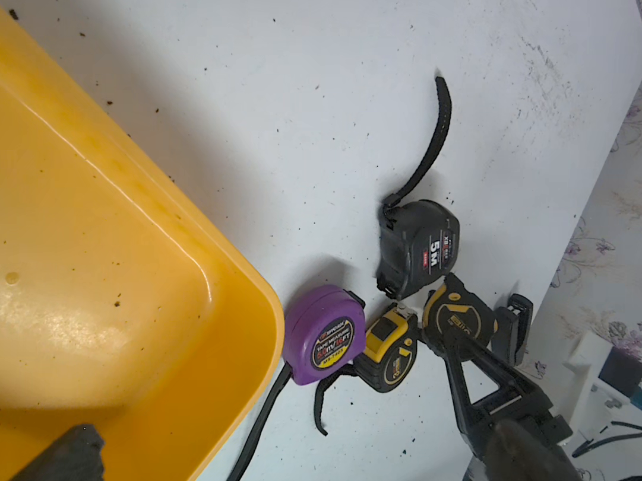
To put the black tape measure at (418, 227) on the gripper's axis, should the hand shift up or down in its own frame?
Down
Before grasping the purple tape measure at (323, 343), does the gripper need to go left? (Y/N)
N
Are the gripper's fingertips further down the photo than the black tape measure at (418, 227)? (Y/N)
Y
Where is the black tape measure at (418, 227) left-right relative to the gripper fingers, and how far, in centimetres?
Right 9.8 cm
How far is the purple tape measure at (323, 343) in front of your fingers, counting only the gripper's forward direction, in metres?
0.167 m
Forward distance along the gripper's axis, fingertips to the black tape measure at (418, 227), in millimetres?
220 mm
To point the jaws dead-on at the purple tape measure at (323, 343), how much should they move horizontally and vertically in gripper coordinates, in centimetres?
Right 2.1 cm / down 13.0 cm
